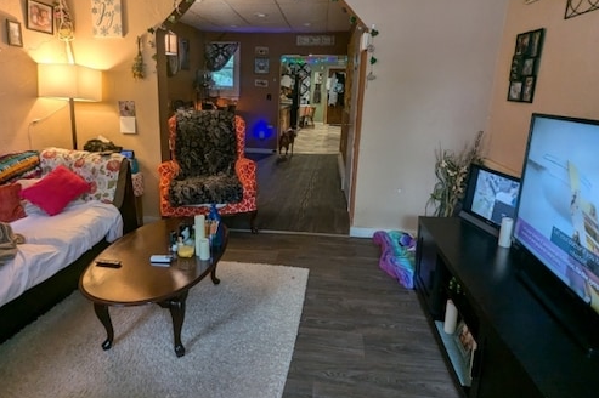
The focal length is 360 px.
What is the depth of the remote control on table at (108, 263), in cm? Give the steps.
Edge pixels: (94, 262), (121, 264)
Real size ≈ 14.6 cm
Size in pixels = √((121 − 94)² + (264 − 262)²) = 27 px
Distance from the camera = focal length × real size / size in pixels = 360 × 14.6 / 27 = 194.7 cm
